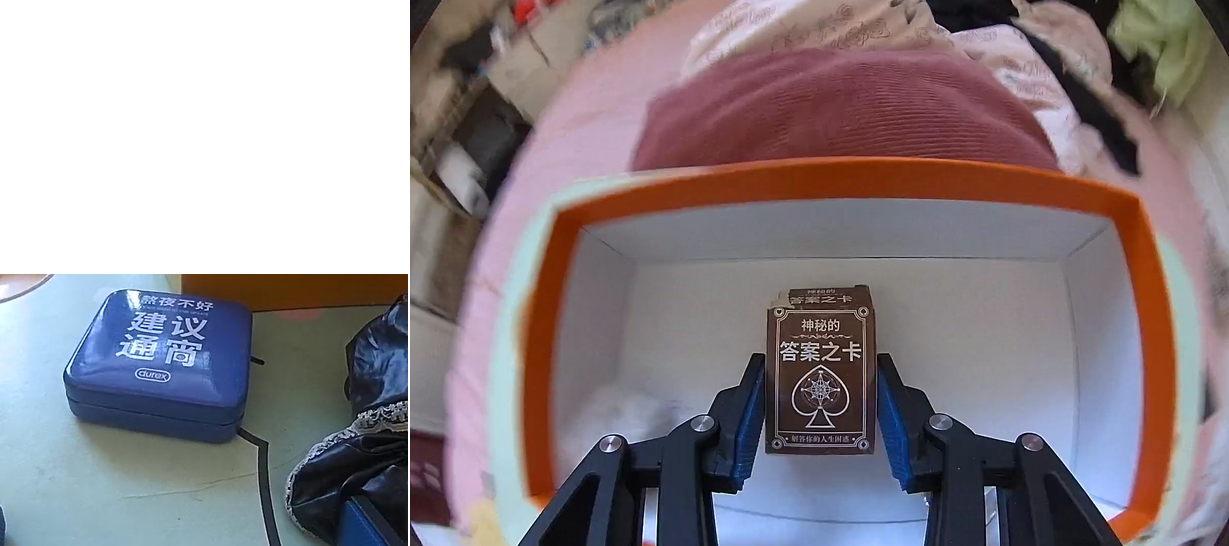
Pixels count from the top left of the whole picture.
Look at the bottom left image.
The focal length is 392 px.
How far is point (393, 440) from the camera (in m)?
0.10
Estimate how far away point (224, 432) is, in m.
0.13
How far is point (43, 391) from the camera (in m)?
0.16
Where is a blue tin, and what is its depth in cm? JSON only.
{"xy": [164, 362], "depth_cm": 13.7}
